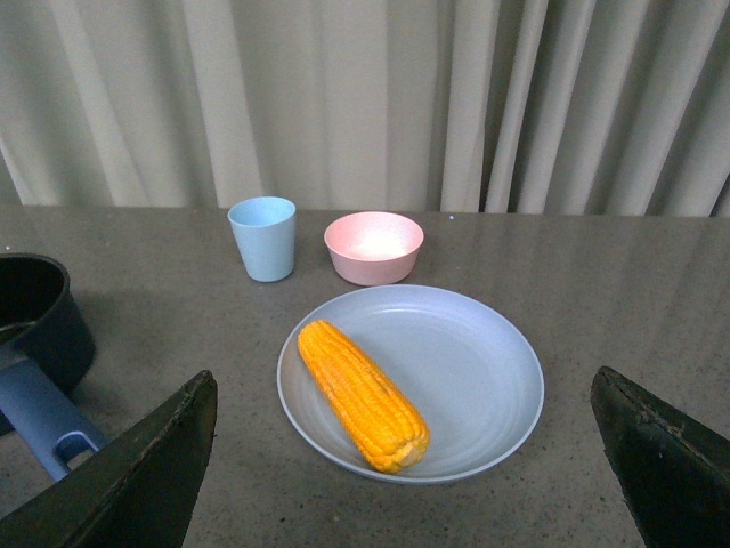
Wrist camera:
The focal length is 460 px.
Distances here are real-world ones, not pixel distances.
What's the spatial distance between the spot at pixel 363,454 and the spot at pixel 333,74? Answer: roughly 484 millimetres
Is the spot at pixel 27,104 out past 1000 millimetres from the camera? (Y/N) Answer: N
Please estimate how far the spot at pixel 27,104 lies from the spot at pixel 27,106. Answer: roughly 3 millimetres
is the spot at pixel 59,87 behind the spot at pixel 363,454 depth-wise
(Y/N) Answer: Y
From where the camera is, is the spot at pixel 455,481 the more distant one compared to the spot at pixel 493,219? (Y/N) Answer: N
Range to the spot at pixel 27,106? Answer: roughly 656 millimetres
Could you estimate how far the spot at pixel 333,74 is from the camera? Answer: roughly 599 millimetres
